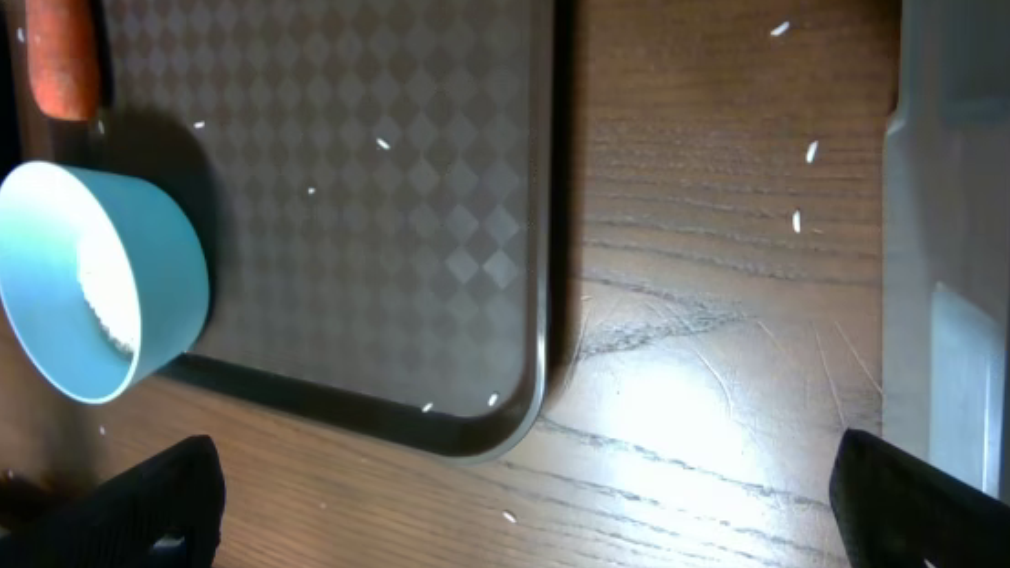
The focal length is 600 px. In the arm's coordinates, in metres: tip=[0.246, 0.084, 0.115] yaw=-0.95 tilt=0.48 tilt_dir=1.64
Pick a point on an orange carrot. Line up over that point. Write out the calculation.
Orange carrot: pixel (59, 31)
Going straight down, the gripper lands at: (681, 304)
Gap right in the picture ≈ -0.306 m
Gap up in the picture ≈ 0.110 m
Picture right, in the arm's axes = (cos(yaw), sin(yaw)) = (cos(-0.95), sin(-0.95)) = (0.582, -0.813)
Picture up, in the arm's axes = (-sin(yaw), cos(yaw)) = (0.813, 0.582)
Move = gap right × picture right + gap up × picture up = -0.306 × (0.582, -0.813) + 0.110 × (0.813, 0.582) = (-0.089, 0.313) m
Goal = tip + move = (0.246, 0.084) + (-0.089, 0.313) = (0.157, 0.397) m
Distance to move = √((-0.089)² + 0.313²) = 0.325 m
Lined up already (within 0.02 m)? 0.325 ≥ 0.02, so no
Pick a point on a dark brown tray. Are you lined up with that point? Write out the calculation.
Dark brown tray: pixel (331, 68)
Going straight down, the gripper lands at: (681, 304)
Gap right in the picture ≈ -0.150 m
Gap up in the picture ≈ 0.088 m
Picture right, in the arm's axes = (cos(yaw), sin(yaw)) = (cos(-0.95), sin(-0.95)) = (0.582, -0.813)
Picture up, in the arm's axes = (-sin(yaw), cos(yaw)) = (0.813, 0.582)
Move = gap right × picture right + gap up × picture up = -0.150 × (0.582, -0.813) + 0.088 × (0.813, 0.582) = (-0.016, 0.173) m
Goal = tip + move = (0.246, 0.084) + (-0.016, 0.173) = (0.230, 0.257) m
Distance to move = √((-0.016)² + 0.173²) = 0.174 m
Lined up (within 0.02 m)? 0.174 ≥ 0.02, so no
